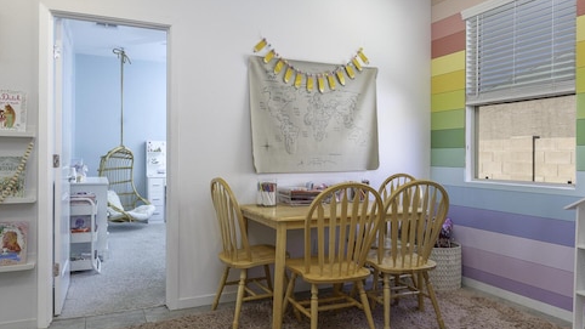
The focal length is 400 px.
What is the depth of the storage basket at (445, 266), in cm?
305.3
